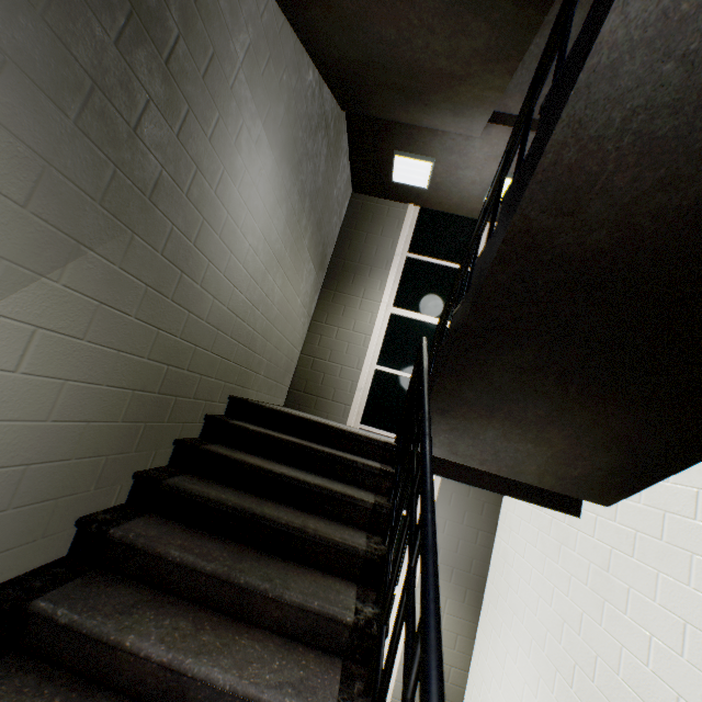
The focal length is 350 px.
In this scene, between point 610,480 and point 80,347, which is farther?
point 610,480

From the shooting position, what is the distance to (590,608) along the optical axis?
2445mm

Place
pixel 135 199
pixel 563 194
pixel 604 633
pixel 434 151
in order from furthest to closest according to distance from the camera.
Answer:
pixel 434 151
pixel 604 633
pixel 135 199
pixel 563 194

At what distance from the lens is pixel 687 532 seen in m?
1.91

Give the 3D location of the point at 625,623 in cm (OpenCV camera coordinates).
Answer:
(167, 166, 213)

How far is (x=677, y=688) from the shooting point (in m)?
1.74

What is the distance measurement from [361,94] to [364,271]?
7.18 feet

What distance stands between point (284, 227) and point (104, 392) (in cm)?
208

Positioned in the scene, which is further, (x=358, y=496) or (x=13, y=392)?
(x=358, y=496)

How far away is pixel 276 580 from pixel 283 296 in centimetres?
259

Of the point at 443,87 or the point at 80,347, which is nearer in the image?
the point at 80,347

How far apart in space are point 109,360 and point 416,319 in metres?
4.07

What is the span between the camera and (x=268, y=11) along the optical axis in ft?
6.71

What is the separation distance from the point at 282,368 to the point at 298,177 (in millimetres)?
2100

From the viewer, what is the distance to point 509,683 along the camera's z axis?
3.16 meters

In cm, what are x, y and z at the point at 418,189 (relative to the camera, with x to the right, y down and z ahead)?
(93, -224, 486)

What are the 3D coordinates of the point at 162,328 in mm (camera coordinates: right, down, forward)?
(-1006, -120, 1878)

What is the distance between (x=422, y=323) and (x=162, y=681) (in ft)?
14.6

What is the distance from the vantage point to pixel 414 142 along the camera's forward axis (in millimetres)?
4105

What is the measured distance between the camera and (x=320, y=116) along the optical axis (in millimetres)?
3287

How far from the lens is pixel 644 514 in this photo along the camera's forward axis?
2.21m

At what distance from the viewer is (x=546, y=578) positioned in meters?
3.03

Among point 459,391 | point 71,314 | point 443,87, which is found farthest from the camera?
point 443,87
